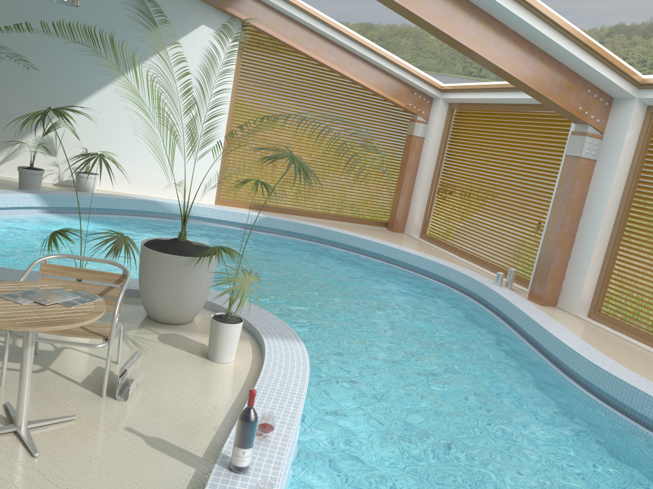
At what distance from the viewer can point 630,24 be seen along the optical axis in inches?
568

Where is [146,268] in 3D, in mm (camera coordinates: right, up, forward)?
(-1361, -181, 4273)

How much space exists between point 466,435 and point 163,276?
2.74 m

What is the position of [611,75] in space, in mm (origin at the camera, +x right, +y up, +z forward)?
(3645, 2168, 7240)

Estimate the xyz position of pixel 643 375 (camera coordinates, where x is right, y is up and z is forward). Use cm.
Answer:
(334, -138, 595)

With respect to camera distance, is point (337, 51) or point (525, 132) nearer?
point (525, 132)

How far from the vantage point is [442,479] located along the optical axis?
3.77 m

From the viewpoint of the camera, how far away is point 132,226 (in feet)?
31.2

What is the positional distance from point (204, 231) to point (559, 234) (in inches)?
234

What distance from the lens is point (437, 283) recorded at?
9623 mm

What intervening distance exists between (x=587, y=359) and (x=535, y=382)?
1.96ft

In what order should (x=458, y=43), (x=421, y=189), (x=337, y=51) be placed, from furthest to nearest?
1. (x=421, y=189)
2. (x=337, y=51)
3. (x=458, y=43)

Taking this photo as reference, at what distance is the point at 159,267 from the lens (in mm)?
4637

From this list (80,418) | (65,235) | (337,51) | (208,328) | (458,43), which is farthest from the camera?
(337,51)

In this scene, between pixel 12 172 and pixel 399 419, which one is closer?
pixel 399 419

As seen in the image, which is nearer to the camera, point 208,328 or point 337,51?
point 208,328

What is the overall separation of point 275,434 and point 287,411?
0.31 m

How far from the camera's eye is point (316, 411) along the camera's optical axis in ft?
14.3

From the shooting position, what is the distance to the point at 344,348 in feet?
19.0

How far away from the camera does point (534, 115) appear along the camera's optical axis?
9975 mm

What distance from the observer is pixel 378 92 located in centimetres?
1192

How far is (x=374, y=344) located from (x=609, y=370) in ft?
7.76

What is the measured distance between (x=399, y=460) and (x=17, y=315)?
8.49 feet
